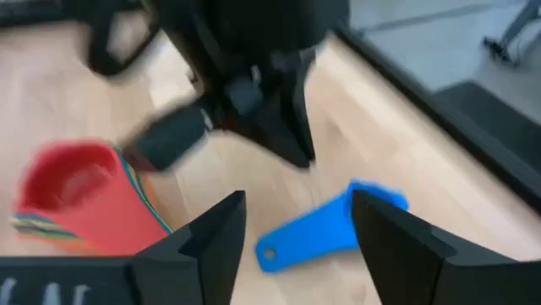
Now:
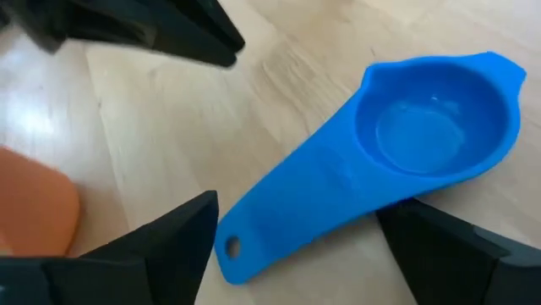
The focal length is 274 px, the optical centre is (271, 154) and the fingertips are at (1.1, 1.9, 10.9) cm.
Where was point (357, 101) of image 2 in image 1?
[343, 199]
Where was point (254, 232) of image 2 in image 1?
[283, 247]
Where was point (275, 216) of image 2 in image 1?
[298, 241]
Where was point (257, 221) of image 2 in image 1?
[287, 242]
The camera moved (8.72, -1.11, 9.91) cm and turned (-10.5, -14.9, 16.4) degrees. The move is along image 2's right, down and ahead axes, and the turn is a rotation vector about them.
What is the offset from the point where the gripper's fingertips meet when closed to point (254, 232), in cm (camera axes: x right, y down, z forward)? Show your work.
Match in image 1: (283, 247)
Lens distortion: small
Corrected for the turn = (283, 247) rotated by (10.5, 14.9, -16.4) degrees = (374, 180)
Disparity in x = 374 - 254 = 120 px
Pixels from centre = 374 - 271 = 103 px
Depth = (focal length × move right - pixels from centre × move ahead) / disparity = (274 × 8.72 - 103 × 9.91) / 120 = (2389.28 - 1020.73) / 120 = 1368.55 / 120 = 11.4 cm
Right of the camera = (x - centre x) × depth / focal length = (254 - 271) × 11.4 / 274 = -0.7 cm
Down from the camera = (y - centre y) × depth / focal length = (232 - 154) × 11.4 / 274 = 3.2 cm
Offset = (right, down, depth) - fingertips = (-0.7, 3.2, 11.4) - (1.1, 1.9, 10.9) = (-1.8, 1.3, 0.5) cm
Between the fingers? maybe
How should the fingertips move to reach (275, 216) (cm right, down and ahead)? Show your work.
Match in image 1: (298, 241)
Lens distortion: small
Corrected for the turn = (298, 241) rotated by (10.5, 14.9, -16.4) degrees = (388, 171)
Disparity in x = 388 - 275 = 113 px
Pixels from centre = 388 - 271 = 117 px
Depth = (focal length × move right - pixels from centre × move ahead) / disparity = (274 × 8.72 - 117 × 9.91) / 113 = (2389.28 - 1159.47) / 113 = 1229.81 / 113 = 10.9 cm
Right of the camera = (x - centre x) × depth / focal length = (275 - 271) × 10.9 / 274 = 0.2 cm
Down from the camera = (y - centre y) × depth / focal length = (216 - 154) × 10.9 / 274 = 2.5 cm
Offset = (right, down, depth) - fingertips = (0.2, 2.5, 10.9) - (1.1, 1.9, 10.9) = (-0.9, 0.6, 0.0) cm
Between the fingers? yes
